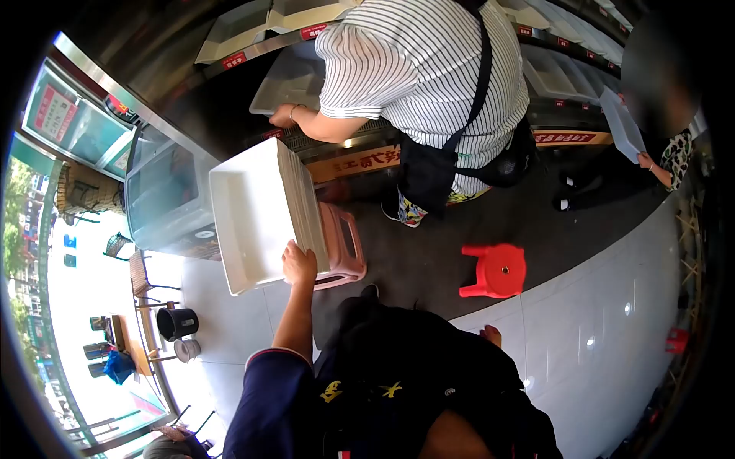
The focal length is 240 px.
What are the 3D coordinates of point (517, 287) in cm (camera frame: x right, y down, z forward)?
(82.1, 30.1, 101.6)

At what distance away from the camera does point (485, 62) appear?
0.221 metres

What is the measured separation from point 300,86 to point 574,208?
221.9 cm

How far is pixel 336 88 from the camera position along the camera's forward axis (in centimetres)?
32.7

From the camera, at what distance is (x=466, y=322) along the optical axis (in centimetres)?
126.8

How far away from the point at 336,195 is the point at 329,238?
0.433 metres

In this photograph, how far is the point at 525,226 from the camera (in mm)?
1493

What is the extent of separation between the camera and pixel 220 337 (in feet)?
4.798

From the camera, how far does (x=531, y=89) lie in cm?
82.5

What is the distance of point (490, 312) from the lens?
127.5 cm

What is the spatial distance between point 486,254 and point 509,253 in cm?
14.4

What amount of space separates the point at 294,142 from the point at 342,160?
8.20 inches

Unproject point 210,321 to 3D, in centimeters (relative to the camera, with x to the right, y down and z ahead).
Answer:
(-120.3, 72.6, 149.1)

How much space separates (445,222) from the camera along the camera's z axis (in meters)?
1.293

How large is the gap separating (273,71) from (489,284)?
136.3 centimetres

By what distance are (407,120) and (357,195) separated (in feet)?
3.957

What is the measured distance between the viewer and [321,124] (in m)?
0.445

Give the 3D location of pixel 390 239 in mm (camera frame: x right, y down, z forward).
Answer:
(175, 52, 1412)
